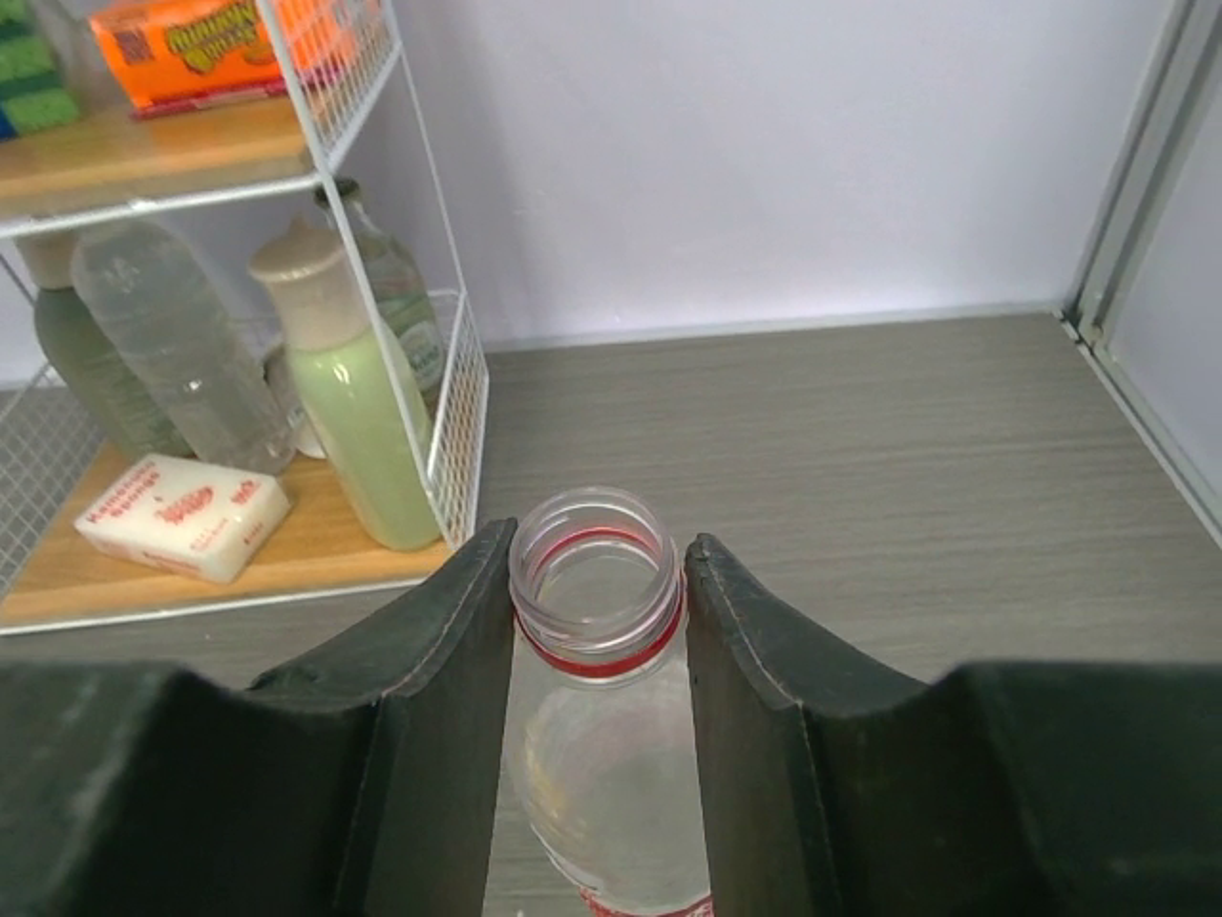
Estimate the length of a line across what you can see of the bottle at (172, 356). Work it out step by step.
Physical size ≈ 6.2 cm
Edge pixels: (139, 377), (230, 321)
Size in the image = sqrt((230 - 139)^2 + (377 - 321)^2) = 107 px
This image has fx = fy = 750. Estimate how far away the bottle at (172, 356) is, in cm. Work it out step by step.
Depth = focal length * physical size / size in the image = 750 * 6.2 / 107 = 43.5 cm
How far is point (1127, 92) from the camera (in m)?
0.50
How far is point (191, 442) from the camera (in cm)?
48.7
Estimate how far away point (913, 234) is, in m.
0.57
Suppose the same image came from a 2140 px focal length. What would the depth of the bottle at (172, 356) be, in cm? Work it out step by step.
Depth = focal length * physical size / size in the image = 2140 * 6.2 / 107 = 124.0 cm
